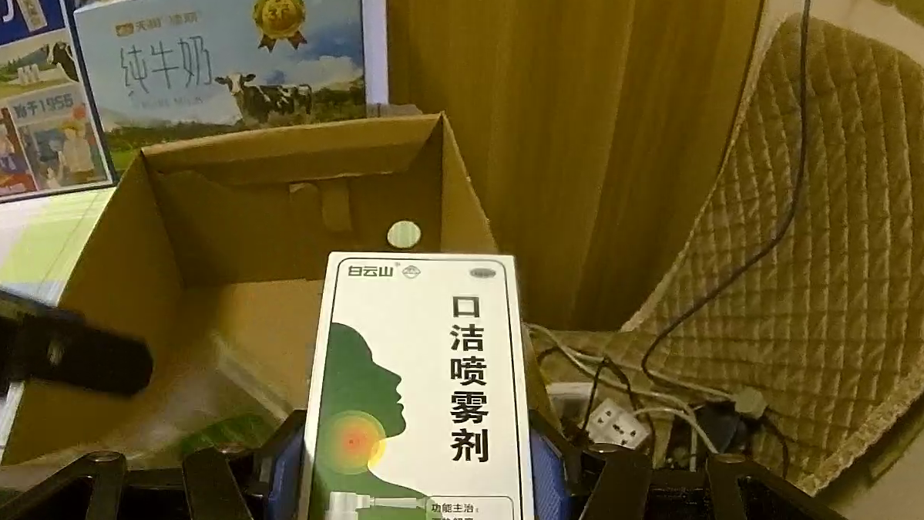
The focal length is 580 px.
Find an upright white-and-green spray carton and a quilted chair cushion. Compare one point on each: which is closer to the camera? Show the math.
Upright white-and-green spray carton: pixel (416, 406), depth ≈ 12.8 cm
Quilted chair cushion: pixel (839, 244), depth ≈ 47.7 cm
Compare the depths: 12.8 < 47.7
Closer: upright white-and-green spray carton
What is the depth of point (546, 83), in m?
0.678
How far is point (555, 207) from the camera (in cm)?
81.1
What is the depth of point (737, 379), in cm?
64.5
